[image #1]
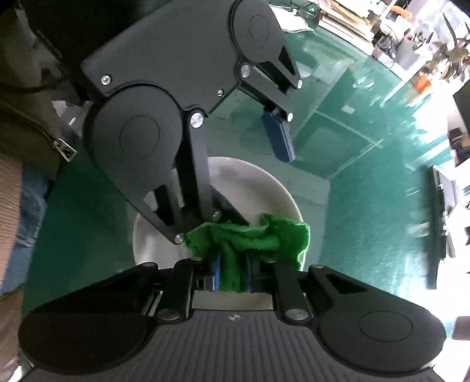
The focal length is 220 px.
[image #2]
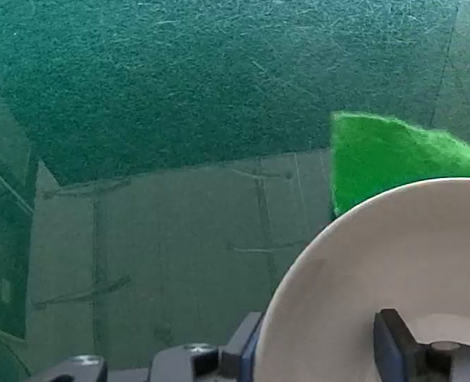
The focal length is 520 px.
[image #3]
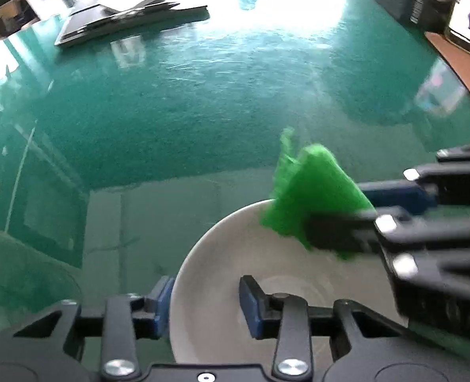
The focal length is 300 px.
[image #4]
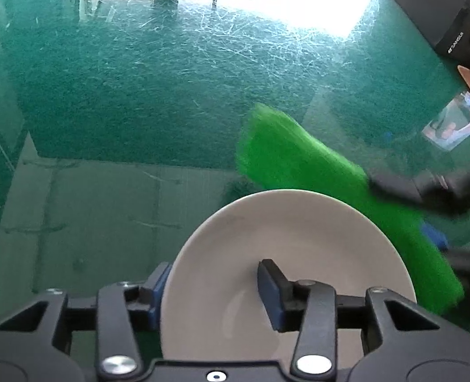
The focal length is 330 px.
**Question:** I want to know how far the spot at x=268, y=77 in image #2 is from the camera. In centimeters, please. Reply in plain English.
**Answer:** 24.5 centimeters from the camera.

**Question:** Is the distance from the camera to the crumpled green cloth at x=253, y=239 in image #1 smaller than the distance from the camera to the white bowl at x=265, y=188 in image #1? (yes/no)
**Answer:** Yes.

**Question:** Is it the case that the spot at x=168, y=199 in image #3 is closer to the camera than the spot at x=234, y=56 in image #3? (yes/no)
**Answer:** Yes.

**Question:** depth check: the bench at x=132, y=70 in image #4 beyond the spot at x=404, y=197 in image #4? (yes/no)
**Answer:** Yes.

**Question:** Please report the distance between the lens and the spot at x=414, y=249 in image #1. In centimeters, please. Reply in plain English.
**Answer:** Somewhere near 23.9 centimeters.

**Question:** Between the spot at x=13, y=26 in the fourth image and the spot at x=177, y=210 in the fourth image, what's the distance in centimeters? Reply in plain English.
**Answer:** About 25.5 centimeters apart.

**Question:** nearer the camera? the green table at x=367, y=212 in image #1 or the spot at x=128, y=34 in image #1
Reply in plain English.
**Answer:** The closer one is the spot at x=128, y=34 in image #1.

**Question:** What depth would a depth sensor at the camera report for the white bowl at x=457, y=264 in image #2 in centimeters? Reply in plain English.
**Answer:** Approximately 13.3 centimeters.

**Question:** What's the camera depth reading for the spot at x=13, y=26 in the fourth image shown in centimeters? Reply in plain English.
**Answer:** It's roughly 24.0 centimeters from the lens.

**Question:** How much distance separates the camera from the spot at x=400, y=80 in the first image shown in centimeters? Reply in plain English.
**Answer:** It's 38.1 centimeters away.

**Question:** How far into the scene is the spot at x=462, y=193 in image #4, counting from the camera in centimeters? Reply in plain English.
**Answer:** I'd say 13.6 centimeters.

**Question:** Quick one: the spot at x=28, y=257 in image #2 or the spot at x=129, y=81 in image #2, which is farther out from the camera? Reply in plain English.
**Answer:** The spot at x=129, y=81 in image #2, by depth.

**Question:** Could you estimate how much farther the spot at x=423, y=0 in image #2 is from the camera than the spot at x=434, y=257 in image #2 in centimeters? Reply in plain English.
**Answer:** I'd say 12.7 centimeters.

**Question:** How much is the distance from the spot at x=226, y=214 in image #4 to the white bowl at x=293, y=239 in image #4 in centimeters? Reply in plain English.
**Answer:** I get 3.5 centimeters.

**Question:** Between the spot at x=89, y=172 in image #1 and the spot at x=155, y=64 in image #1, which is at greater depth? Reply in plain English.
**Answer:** The spot at x=89, y=172 in image #1 is the farther one.

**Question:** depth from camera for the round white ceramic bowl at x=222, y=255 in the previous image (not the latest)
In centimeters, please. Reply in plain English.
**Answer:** I'd say 14.3 centimeters.

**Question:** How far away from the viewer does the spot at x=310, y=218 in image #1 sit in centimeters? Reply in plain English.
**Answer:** I'd say 22.3 centimeters.

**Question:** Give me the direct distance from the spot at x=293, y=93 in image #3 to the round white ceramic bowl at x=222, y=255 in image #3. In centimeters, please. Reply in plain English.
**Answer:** Looks like 19.2 centimeters.

